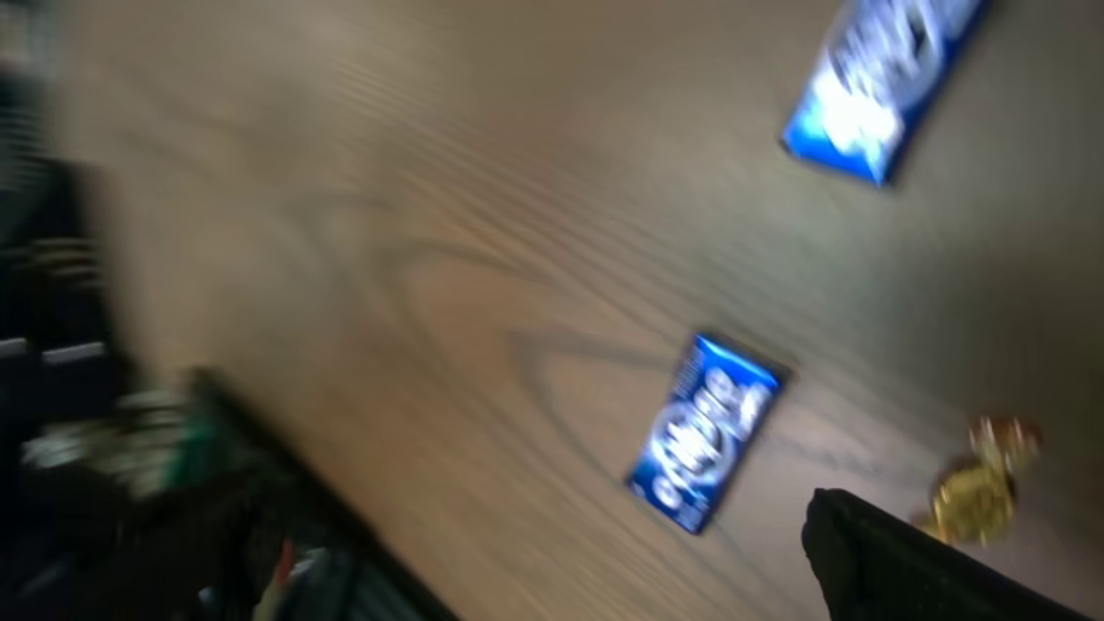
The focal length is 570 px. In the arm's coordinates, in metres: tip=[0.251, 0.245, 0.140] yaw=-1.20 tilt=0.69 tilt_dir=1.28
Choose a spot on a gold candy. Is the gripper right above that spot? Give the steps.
Gold candy: pixel (980, 487)
Spot straight below the gripper: (751, 371)
Error right in the picture ≈ 0.074 m
Error up in the picture ≈ -0.031 m
Picture right, in the arm's axes = (cos(yaw), sin(yaw)) = (cos(-1.20), sin(-1.20)) = (0.362, -0.932)
Picture up, in the arm's axes = (-sin(yaw), cos(yaw)) = (0.932, 0.362)
Move = error right * picture right + error up * picture up = 0.074 * (0.362, -0.932) + (-0.031) * (0.932, 0.362) = (-0.002, -0.080) m
Target = tip + move = (0.251, 0.245) + (-0.002, -0.080) = (0.249, 0.165) m
Distance to move = sqrt((-0.002)^2 + (-0.080)^2) = 0.080 m
Lined up (within 0.02 m)? 0.080 >= 0.02, so no
